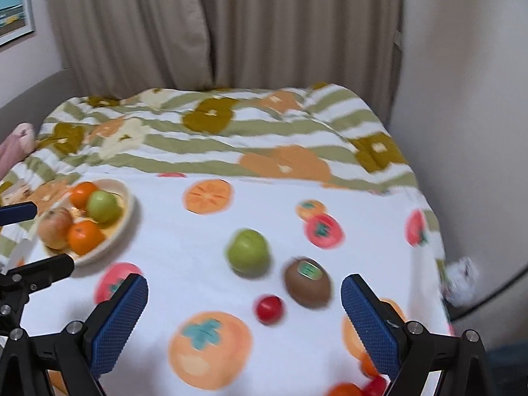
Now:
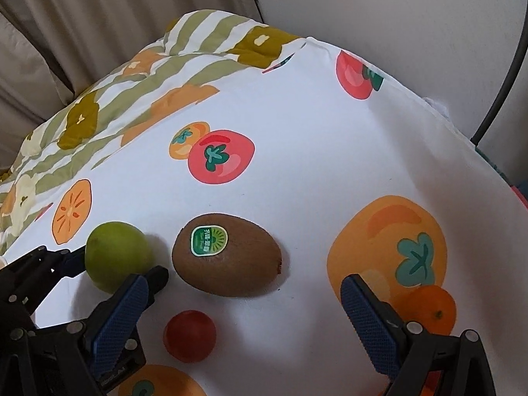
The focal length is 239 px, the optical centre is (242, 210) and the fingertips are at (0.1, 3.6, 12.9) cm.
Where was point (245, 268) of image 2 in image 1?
[319, 292]
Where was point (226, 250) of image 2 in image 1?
[317, 281]
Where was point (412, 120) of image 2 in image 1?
[422, 274]
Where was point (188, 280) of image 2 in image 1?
[286, 283]
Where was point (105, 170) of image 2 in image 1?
[247, 188]
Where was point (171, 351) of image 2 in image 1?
[254, 311]
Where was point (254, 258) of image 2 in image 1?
[324, 290]
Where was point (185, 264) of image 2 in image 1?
[293, 274]
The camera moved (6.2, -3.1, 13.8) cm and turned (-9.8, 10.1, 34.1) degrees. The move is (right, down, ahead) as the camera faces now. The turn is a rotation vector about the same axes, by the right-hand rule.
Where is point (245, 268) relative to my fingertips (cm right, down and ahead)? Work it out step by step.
Match in image 1: (319, 292)
Lens distortion: small
With the camera's turn undone = (319, 292) rotated by (9.8, -10.1, -34.1) degrees = (294, 207)
Shift in y = 207 - 268 = -61 px
Pixels from centre = 207 - 210 = -3 px
Depth = (focal length * move down - pixels from centre * move ahead) / shift = (239 * (-3.1) - (-3) * 13.8) / (-61) = (-740.9 - (-41.4)) / (-61) = -699.5 / (-61) = 11.5 cm
Right of the camera = (x - centre x) * depth / focal length = (245 - 242) * 11.5 / 239 = 0.1 cm
Down from the camera = (y - centre y) * depth / focal length = (268 - 210) * 11.5 / 239 = 2.8 cm
From the fingertips = (right, down, depth) - fingertips = (0.1, 2.8, 11.5) - (0.1, 3.6, 12.9) = (0.0, -0.8, -1.4) cm
Between the fingers? maybe
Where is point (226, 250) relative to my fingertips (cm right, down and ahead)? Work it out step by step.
Match in image 1: (317, 281)
Lens distortion: too large to triangulate
Depth by eye ~ 12.2 cm
Right of the camera = (x - centre x) * depth / focal length = (226 - 242) * 12.2 / 239 = -0.8 cm
Down from the camera = (y - centre y) * depth / focal length = (250 - 210) * 12.2 / 239 = 2.0 cm
From the fingertips = (right, down, depth) - fingertips = (-0.8, 2.0, 12.2) - (0.1, 3.6, 12.9) = (-0.9, -1.6, -0.7) cm
Between the fingers? maybe
